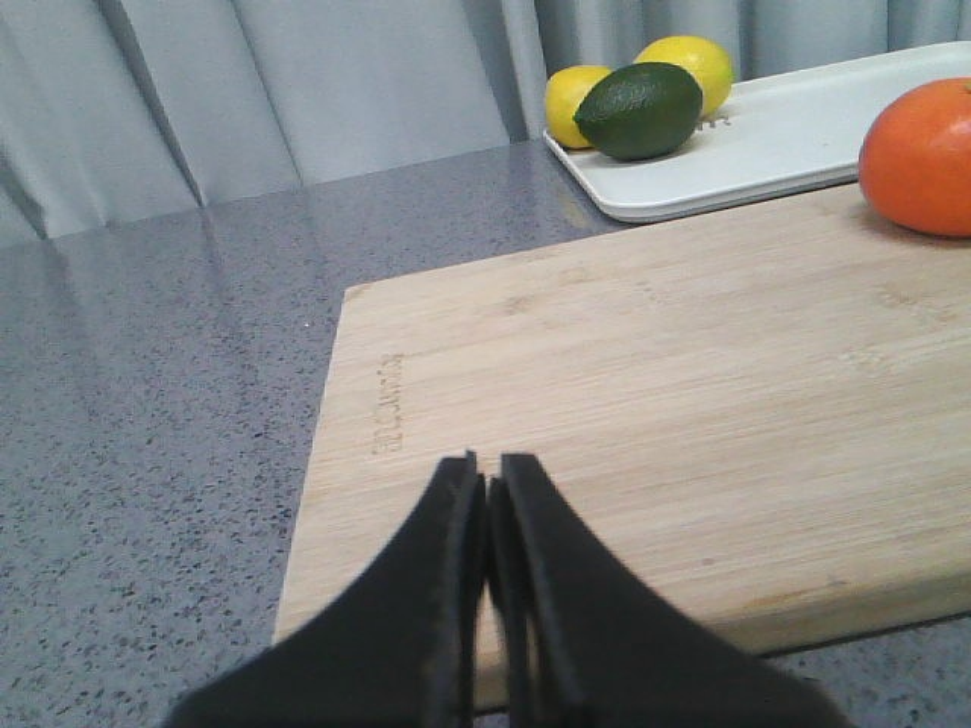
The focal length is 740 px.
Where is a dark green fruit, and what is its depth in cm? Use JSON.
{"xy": [639, 114], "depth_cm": 49.1}
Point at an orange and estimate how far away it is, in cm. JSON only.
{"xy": [915, 152], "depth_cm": 28.8}
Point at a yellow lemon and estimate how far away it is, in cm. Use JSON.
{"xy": [568, 87], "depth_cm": 55.2}
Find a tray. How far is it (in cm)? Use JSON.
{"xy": [786, 132], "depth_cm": 52.1}
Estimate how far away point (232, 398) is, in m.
0.324
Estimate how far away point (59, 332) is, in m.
0.438
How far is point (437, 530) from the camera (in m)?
0.094
